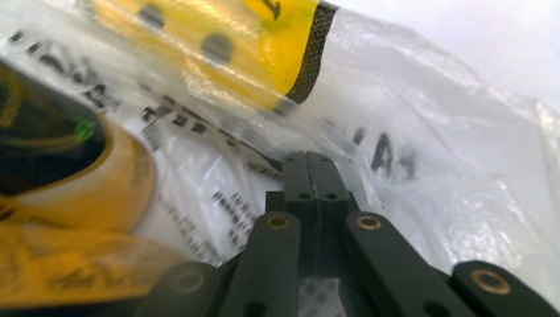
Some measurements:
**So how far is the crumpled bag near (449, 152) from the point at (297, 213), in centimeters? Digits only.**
5.9

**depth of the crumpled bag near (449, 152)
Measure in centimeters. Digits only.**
9.8

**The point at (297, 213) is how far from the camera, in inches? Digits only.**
3.2

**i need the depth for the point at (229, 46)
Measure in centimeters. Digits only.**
13.4

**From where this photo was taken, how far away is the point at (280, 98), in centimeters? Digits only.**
12.1

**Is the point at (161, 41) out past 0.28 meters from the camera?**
No

